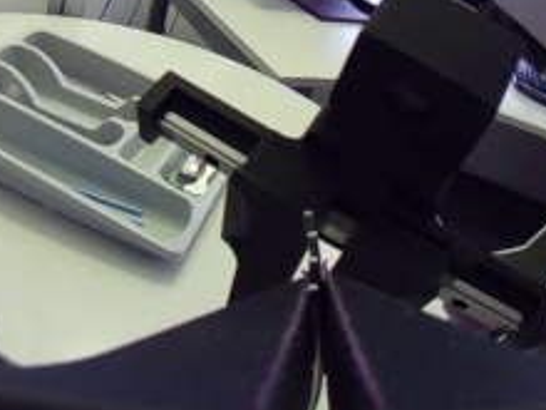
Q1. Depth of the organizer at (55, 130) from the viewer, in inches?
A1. 23 in

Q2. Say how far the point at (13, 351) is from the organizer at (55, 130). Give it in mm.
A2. 262 mm

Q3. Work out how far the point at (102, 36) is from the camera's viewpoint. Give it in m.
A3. 0.92 m

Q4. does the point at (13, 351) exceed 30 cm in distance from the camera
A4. yes

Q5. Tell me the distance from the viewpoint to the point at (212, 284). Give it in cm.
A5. 56 cm

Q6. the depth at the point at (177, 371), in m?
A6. 0.06 m

